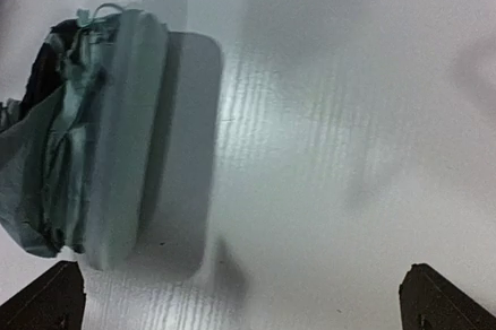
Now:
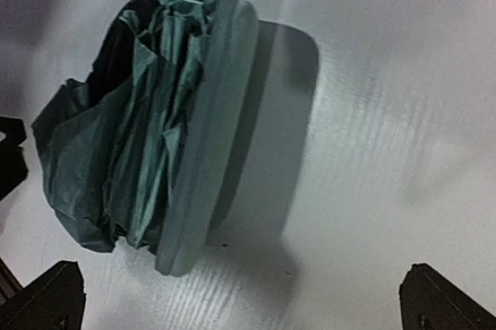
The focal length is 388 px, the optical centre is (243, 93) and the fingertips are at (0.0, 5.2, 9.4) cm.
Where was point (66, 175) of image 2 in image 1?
[3, 184]
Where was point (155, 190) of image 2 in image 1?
[79, 189]
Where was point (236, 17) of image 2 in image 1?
[137, 26]
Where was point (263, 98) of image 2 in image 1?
[176, 101]
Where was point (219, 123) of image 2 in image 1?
[132, 125]
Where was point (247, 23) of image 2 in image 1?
[149, 31]
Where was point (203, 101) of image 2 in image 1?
[111, 102]
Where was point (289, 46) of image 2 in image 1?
[195, 52]
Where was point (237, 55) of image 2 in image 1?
[141, 60]
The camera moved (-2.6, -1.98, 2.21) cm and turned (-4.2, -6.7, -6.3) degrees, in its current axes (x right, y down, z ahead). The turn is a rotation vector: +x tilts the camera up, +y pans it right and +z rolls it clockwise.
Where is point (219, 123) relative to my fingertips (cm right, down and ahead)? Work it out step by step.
Match in image 1: (132, 125)
Lens distortion: small
Without the rotation = (132, 125) rotated by (4.2, 6.7, 6.3) degrees = (179, 86)
Shift in x = 179 - 219 = -40 px
Pixels from centre = 179 - 243 = -64 px
Depth = (focal length * move right - pixels from centre * move ahead) / shift = (388 * (-2.6) - (-64) * 2.21) / (-40) = (-1008.8 - (-141.44)) / (-40) = -867.36 / (-40) = 21.7 cm
Right of the camera = (x - centre x) * depth / focal length = (219 - 243) * 21.7 / 388 = -1.3 cm
Down from the camera = (y - centre y) * depth / focal length = (123 - 93) * 21.7 / 388 = 1.7 cm
From the fingertips = (right, down, depth) - fingertips = (-1.3, 1.7, 21.7) - (0.0, 5.2, 9.4) = (-1.3, -3.5, 12.3) cm
If I closed now, would that point be between the fingertips? no
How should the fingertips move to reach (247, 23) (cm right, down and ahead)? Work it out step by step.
Match in image 1: (149, 31)
Lens distortion: small
Without the rotation = (149, 31) rotated by (4.2, 6.7, 6.3) degrees = (204, -4)
Shift in x = 204 - 247 = -43 px
Pixels from centre = 204 - 243 = -39 px
Depth = (focal length * move right - pixels from centre * move ahead) / shift = (388 * (-2.6) - (-39) * 2.21) / (-43) = (-1008.8 - (-86.19)) / (-43) = -922.61 / (-43) = 21.5 cm
Right of the camera = (x - centre x) * depth / focal length = (247 - 243) * 21.5 / 388 = 0.2 cm
Down from the camera = (y - centre y) * depth / focal length = (23 - 93) * 21.5 / 388 = -3.9 cm
From the fingertips = (right, down, depth) - fingertips = (0.2, -3.9, 21.5) - (0.0, 5.2, 9.4) = (0.2, -9.1, 12.1) cm
If I closed now, would that point be between the fingertips? no
